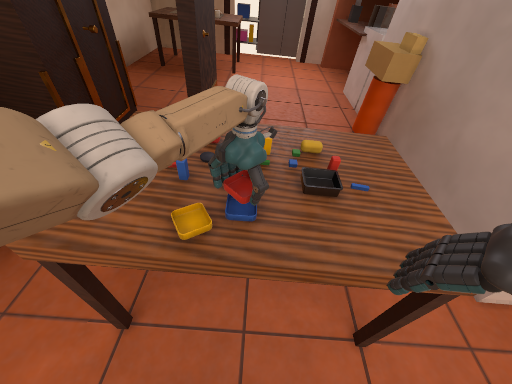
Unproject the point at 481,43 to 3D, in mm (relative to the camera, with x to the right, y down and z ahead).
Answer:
(1545, -1018, 1532)

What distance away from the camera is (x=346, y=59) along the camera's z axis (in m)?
4.87

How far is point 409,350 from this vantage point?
3.892 feet

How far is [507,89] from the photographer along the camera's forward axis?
1345 millimetres

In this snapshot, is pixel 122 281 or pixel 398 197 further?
pixel 122 281

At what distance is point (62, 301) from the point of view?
3.976ft

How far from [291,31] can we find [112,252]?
6.03m

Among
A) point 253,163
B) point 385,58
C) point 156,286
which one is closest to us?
point 253,163

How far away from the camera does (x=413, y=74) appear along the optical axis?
7.168 feet

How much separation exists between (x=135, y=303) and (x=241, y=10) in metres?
6.11

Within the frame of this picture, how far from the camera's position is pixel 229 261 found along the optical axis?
1.966 ft

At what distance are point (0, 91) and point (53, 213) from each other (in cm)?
202.7

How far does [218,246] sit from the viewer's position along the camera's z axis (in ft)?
2.06

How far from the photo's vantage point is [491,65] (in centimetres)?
145.2

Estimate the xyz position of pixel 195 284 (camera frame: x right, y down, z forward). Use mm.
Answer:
(-362, 554, 1338)

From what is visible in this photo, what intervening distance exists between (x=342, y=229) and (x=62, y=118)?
2.308 ft

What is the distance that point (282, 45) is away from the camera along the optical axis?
529.7 cm

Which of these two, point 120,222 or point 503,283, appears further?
point 120,222

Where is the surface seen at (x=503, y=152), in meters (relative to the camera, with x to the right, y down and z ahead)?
(1.479, -0.236, 1.335)

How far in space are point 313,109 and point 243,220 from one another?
10.067 feet

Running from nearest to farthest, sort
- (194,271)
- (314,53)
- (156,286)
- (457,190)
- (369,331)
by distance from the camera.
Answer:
(194,271) → (369,331) → (156,286) → (457,190) → (314,53)

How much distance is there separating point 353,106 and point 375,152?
2.84 m

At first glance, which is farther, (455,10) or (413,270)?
(455,10)
